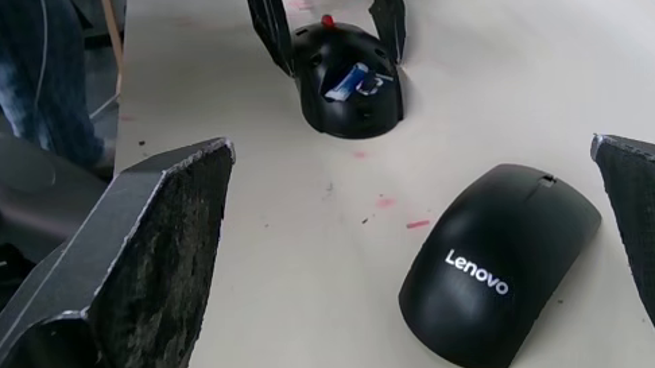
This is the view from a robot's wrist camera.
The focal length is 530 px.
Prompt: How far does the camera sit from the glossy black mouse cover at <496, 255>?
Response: Estimated at 204 millimetres.

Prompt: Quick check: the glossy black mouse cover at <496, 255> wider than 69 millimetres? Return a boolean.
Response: false

